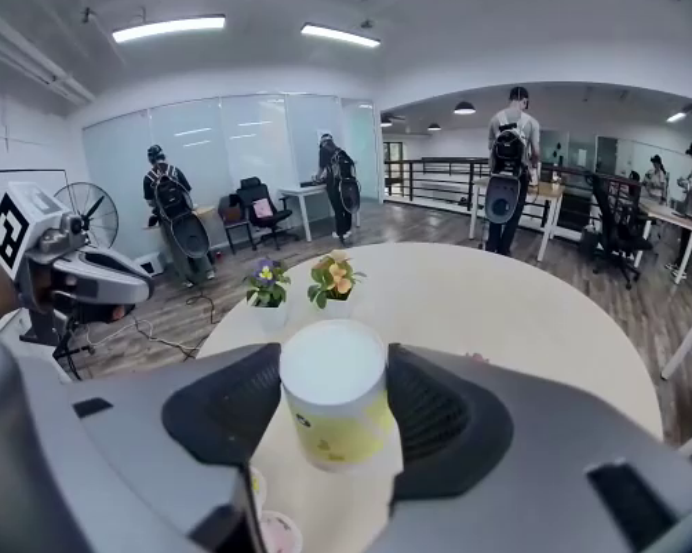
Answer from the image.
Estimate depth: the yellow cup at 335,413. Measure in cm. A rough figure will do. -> Around 8cm.
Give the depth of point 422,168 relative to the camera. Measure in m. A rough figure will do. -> Around 3.96m.
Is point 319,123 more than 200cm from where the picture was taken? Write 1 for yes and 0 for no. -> 1
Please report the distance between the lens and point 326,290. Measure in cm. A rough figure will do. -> Around 41cm.
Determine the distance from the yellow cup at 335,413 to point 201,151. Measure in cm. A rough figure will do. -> Around 357cm.
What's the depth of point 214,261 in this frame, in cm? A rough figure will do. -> Around 263cm.
